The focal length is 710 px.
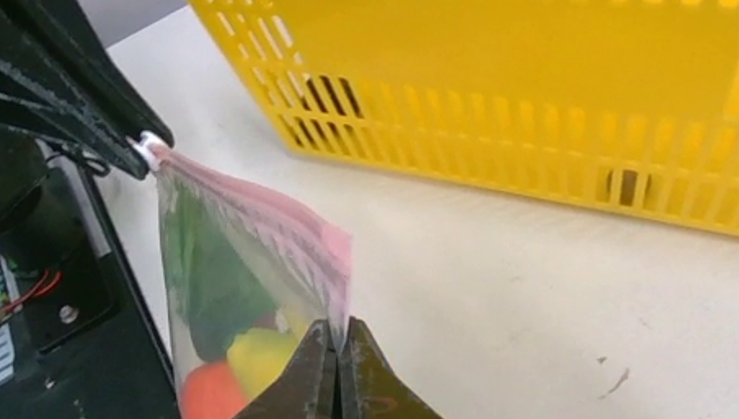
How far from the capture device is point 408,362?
44.2 centimetres

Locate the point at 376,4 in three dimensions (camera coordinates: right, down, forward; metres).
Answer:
(0.003, -0.112, 0.393)

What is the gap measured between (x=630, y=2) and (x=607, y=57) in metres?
0.04

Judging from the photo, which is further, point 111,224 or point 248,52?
point 111,224

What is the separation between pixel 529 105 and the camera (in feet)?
1.37

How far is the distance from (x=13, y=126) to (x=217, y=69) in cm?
42.7

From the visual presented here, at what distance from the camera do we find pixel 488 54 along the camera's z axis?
392mm

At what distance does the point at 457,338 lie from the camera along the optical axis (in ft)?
1.46

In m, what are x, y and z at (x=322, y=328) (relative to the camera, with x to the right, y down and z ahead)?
(-0.009, 0.023, 0.135)

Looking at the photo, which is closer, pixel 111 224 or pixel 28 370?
pixel 28 370

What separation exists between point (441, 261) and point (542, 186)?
0.08m

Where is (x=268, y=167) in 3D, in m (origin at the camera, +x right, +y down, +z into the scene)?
(-0.085, -0.035, 0.589)

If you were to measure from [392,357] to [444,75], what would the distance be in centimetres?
17.8

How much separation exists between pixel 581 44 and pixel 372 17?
4.55 inches

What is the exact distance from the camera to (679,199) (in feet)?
1.43

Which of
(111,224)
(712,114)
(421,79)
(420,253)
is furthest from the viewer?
(111,224)

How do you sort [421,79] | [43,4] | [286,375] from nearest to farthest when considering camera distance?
[286,375] < [43,4] < [421,79]

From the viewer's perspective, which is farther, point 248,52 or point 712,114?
point 248,52

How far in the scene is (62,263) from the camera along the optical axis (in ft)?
1.86

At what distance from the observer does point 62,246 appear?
0.57 meters

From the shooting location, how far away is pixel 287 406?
0.09 metres

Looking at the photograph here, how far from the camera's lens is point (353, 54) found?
439mm

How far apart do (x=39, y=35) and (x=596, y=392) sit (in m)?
0.34
